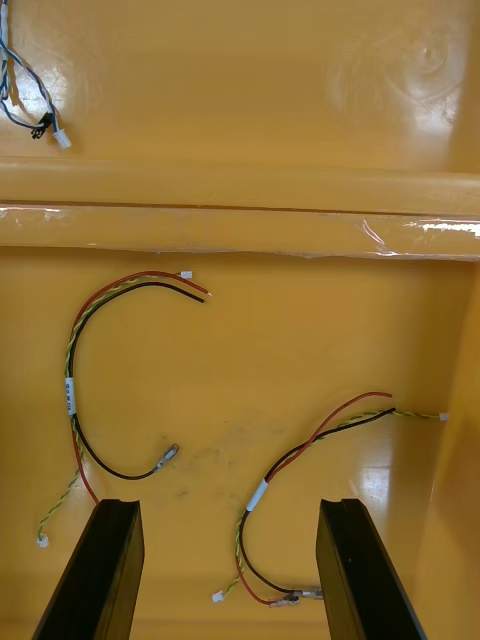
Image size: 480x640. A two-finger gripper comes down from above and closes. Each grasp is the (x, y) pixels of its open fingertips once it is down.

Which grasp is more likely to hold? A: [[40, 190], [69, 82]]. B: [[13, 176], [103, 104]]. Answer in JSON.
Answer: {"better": "B", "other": "slips"}

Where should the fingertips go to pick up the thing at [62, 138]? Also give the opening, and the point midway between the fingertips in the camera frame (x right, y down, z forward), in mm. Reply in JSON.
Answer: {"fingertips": [[3, 134], [104, 134]], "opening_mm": 50, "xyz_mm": [-87, -91, 193]}

